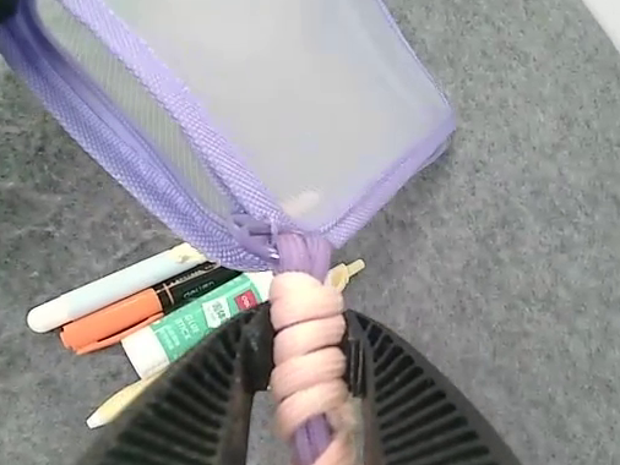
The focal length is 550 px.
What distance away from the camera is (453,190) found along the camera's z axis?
325 millimetres

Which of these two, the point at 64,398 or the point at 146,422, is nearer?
the point at 146,422

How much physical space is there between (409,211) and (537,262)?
9.1 cm

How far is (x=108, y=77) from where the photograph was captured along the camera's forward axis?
0.164m

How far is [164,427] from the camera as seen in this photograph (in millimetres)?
89

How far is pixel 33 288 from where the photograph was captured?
24.3 cm

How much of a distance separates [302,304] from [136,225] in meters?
0.166

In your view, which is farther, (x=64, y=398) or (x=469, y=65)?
(x=469, y=65)

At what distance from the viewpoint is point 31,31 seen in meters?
0.165

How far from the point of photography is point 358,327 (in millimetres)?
119

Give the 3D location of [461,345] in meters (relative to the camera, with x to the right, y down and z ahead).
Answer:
(0.084, 0.063, 0.302)

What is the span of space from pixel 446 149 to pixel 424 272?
7.9cm

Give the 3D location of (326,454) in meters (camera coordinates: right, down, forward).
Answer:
(0.003, 0.043, 0.107)

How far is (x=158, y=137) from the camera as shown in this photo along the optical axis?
162mm

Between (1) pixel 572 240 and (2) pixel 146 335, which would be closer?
(2) pixel 146 335

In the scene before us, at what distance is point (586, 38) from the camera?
1.296 ft

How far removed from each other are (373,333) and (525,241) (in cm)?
24.7
